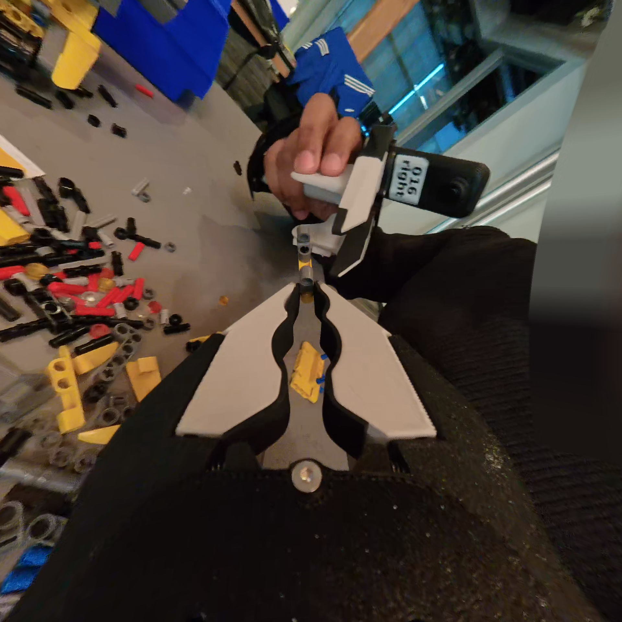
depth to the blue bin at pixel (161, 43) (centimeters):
26.1
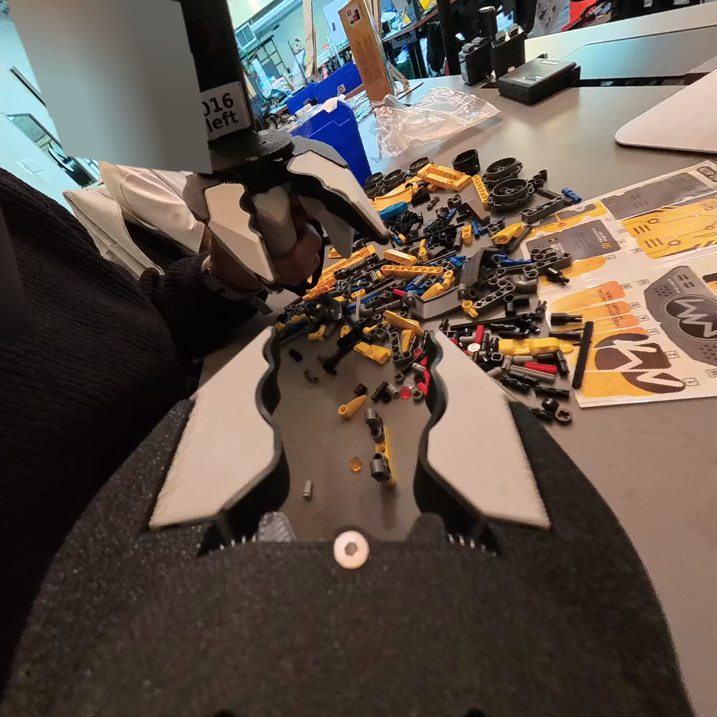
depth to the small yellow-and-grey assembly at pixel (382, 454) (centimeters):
17.1
